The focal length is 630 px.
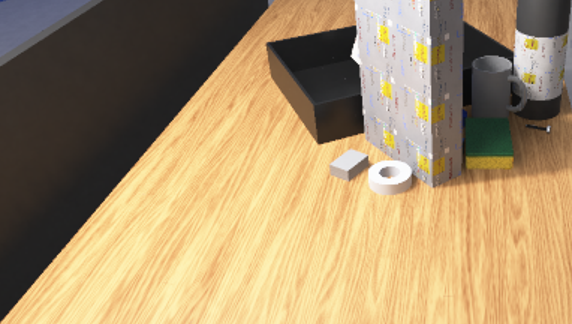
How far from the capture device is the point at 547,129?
0.991 m

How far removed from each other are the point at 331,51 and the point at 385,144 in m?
0.380

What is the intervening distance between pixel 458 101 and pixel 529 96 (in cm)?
23.3

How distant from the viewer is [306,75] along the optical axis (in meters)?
1.296

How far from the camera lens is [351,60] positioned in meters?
1.334

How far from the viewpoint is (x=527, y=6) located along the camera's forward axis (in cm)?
94.8

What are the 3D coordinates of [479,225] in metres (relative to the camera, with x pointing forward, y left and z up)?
(0.832, -0.262, -0.088)

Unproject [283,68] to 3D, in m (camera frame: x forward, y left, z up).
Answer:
(1.173, 0.002, 0.171)

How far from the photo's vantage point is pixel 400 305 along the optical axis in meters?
0.738

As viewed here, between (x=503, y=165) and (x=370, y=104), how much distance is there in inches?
9.16

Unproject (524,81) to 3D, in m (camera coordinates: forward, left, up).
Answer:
(1.015, -0.403, 0.136)

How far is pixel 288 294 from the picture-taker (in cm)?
78.4

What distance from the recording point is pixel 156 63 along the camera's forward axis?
127.9cm

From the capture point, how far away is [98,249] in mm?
916

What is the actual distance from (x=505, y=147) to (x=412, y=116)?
163 millimetres

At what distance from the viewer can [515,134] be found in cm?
101.2

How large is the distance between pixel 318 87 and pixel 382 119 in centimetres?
28.6
